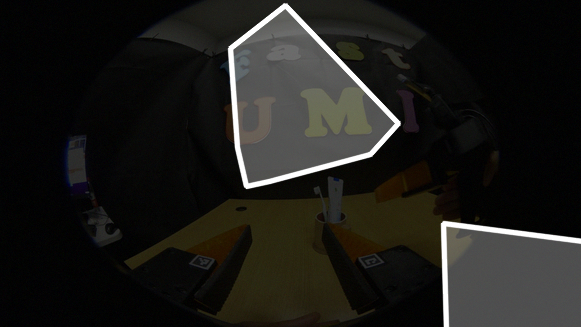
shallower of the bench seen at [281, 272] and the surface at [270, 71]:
the bench seen at [281, 272]
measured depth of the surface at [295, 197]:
72 cm
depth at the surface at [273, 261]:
26 cm
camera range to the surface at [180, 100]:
59 cm
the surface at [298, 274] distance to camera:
22 cm
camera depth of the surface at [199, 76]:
64 cm
